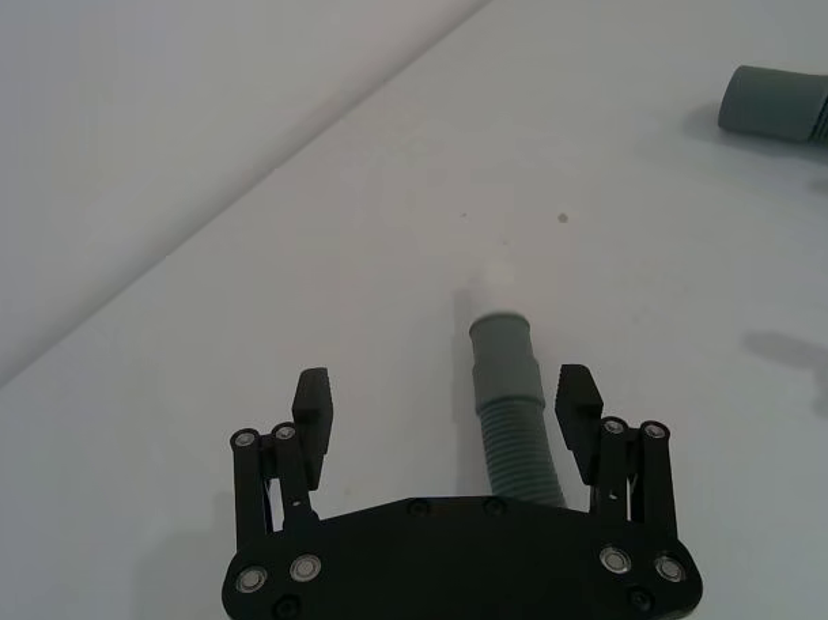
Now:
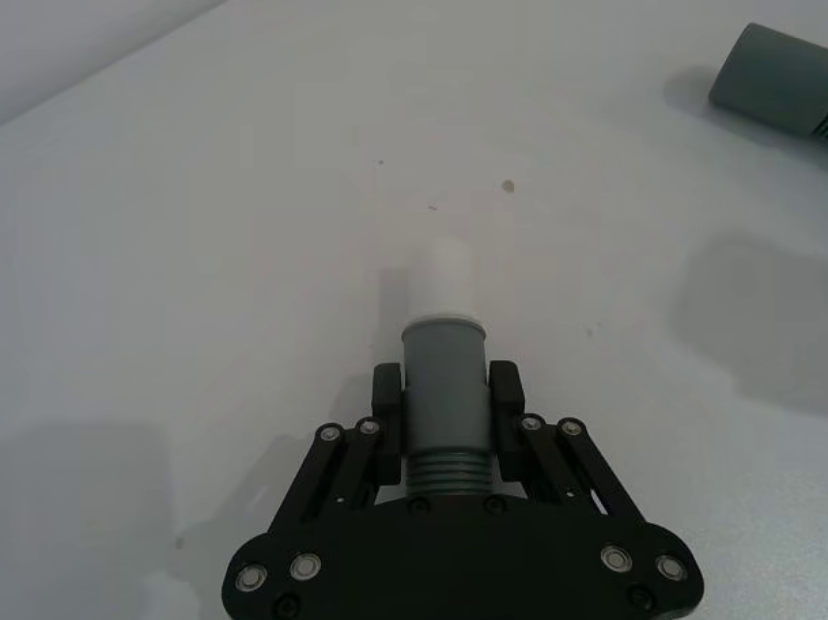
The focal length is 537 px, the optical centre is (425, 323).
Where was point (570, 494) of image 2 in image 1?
on the gripper
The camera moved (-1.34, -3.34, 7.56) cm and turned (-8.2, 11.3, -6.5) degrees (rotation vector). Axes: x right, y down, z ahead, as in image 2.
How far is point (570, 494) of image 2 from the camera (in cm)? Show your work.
In image 1: it moves with the camera, so can't triangulate
Estimated depth ≈ 12.2 cm
